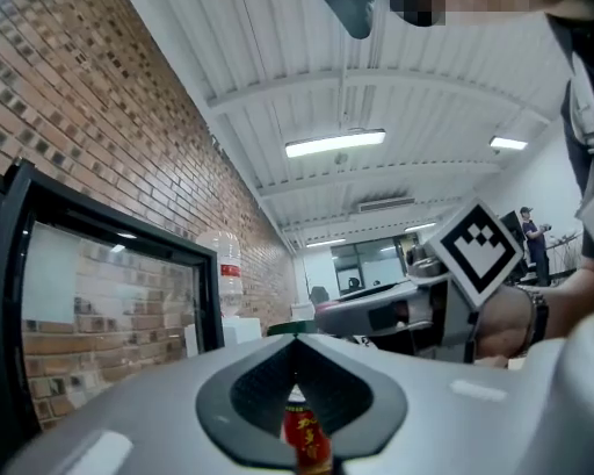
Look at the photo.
I want to know how far pixel (x=152, y=230) is from pixel (x=292, y=193). (in cm) A rough figure will do.

315 centimeters

pixel (x=152, y=230) or pixel (x=292, y=193) nearer to camera

Pixel (x=152, y=230)

What depth would a depth sensor at the camera report for pixel (x=178, y=122) (cm)? A rough figure will do.

93 centimeters

Estimate the distance between the camera and pixel (x=399, y=259). (in cm) A rough figure will do.

413 centimeters

Looking at this photo, what's the depth of pixel (x=308, y=166) (cm)? A rough figure will do.

277 centimeters

Distance between pixel (x=399, y=259) and pixel (x=178, y=122) please
(in cm) A rough figure will do.

485 centimeters

